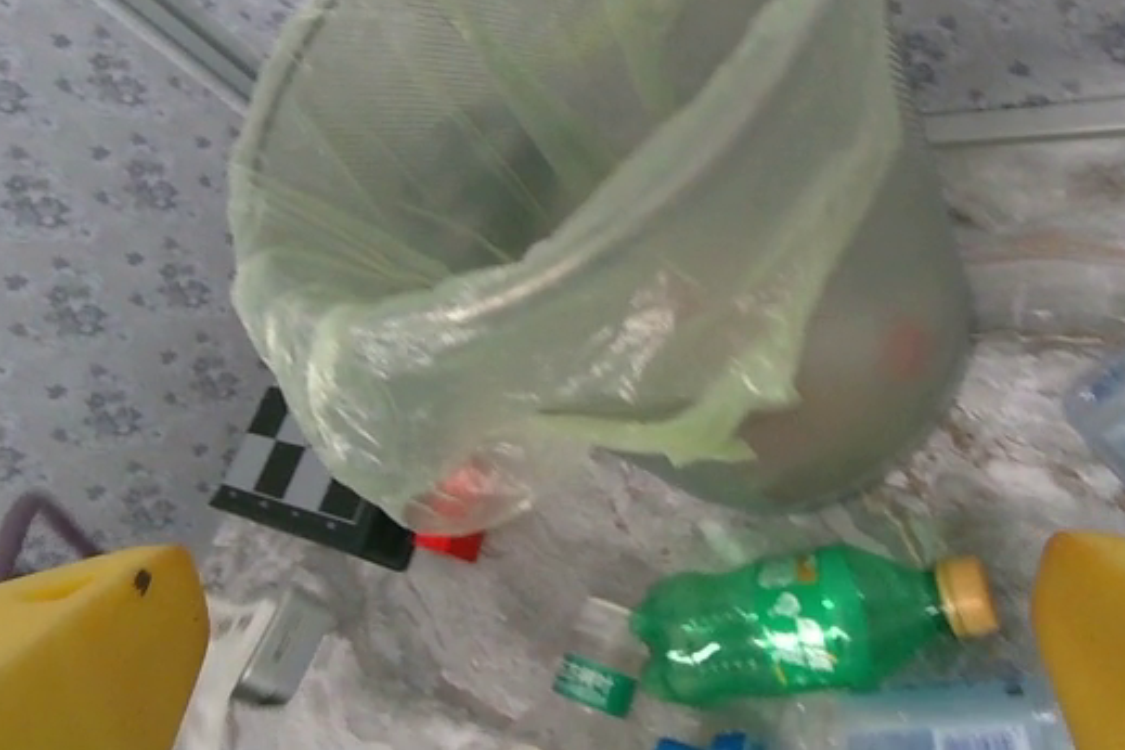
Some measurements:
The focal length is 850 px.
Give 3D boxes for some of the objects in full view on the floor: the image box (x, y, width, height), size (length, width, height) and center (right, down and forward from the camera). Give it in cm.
1. green plastic bottle: [631, 544, 366, 163]; [15.6, 5.3, 6.0]; [11.4, 11.5, 39.5] cm

